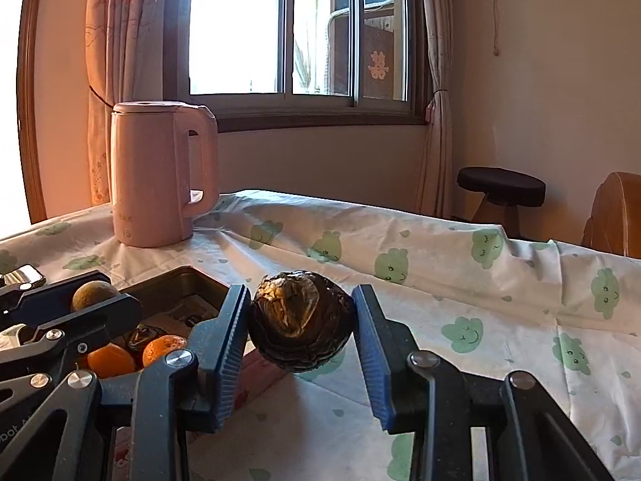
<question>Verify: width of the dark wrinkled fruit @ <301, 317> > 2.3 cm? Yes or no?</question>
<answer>yes</answer>
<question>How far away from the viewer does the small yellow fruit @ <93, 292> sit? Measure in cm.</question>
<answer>14</answer>
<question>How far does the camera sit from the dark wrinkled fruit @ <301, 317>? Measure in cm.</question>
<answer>10</answer>
